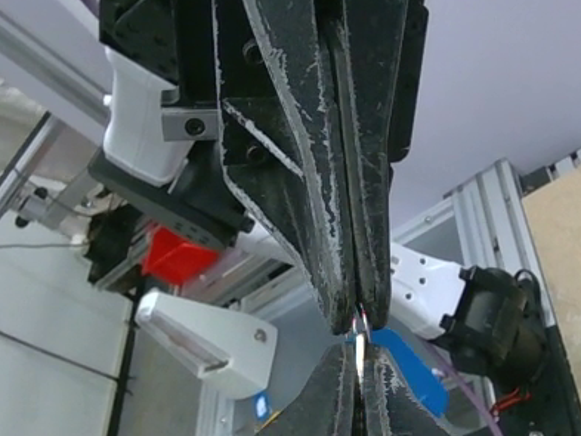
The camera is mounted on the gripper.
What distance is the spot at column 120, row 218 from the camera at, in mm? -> Approximately 1770 millimetres.
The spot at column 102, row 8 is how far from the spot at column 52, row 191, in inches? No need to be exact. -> Close to 39 inches.
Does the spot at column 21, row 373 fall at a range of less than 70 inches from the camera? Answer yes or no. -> No.
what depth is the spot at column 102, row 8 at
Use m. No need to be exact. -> About 0.31 metres.
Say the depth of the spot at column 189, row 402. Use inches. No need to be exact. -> Looks like 101 inches.
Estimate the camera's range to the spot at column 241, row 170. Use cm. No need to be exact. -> It's 20 centimetres away.
